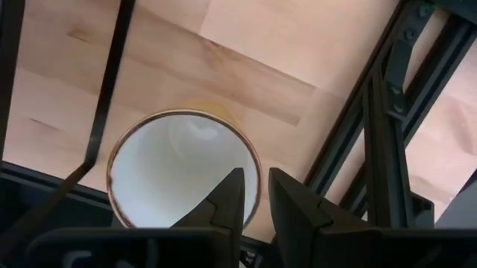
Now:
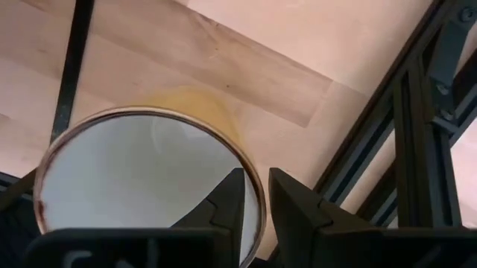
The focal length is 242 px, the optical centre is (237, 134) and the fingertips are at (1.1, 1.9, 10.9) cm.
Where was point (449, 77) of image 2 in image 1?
[401, 80]
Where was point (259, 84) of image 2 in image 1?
[257, 92]
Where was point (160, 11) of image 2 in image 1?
[178, 39]
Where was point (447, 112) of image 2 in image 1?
[398, 106]
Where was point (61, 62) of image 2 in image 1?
[100, 82]
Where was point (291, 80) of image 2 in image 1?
[283, 88]
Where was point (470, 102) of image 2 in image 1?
[423, 99]
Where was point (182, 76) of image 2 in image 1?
[196, 88]
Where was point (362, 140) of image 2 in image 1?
[341, 135]
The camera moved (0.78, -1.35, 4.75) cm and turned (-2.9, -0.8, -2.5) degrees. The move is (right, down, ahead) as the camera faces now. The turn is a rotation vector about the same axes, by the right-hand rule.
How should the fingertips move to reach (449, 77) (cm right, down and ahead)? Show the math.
Same point in image 1: (401, 80)
Lens distortion: small
Without the rotation = (401, 80) rotated by (2.9, 0.8, 2.5) degrees = (411, 74)
Parallax in x = 411 - 449 = -38 px
Pixels from centre = 411 - 237 = 174 px
Depth = (focal length × move right - pixels from centre × move ahead) / parallax = (242 × 0.78 - 174 × 4.75) / (-38) = (188.76 - 826.5) / (-38) = -637.74 / (-38) = 16.8 cm
Right of the camera ≈ 14.9 cm
Down from the camera ≈ -4.1 cm
From the fingertips = (right, down, depth) - fingertips = (14.9, -4.1, 16.8) - (1.1, 1.9, 10.9) = (13.8, -6.0, 5.9) cm
Would the fingertips close on that exact spot? no
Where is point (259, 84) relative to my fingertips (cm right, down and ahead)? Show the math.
Same point in image 1: (257, 92)
Lens distortion: small
Without the rotation = (257, 92) rotated by (2.9, 0.8, 2.5) degrees = (263, 80)
Parallax in x = 263 - 259 = 4 px, too small to triangulate
Estimated depth ≈ 20.0 cm
Right of the camera = (x - centre x) × depth / focal length = (259 - 237) × 20.0 / 242 = 1.8 cm
Down from the camera = (y - centre y) × depth / focal length = (84 - 134) × 20.0 / 242 = -4.1 cm
From the fingertips = (right, down, depth) - fingertips = (1.8, -4.1, 20.0) - (1.1, 1.9, 10.9) = (0.7, -6.0, 9.1) cm
Would the fingertips close on that exact spot? no
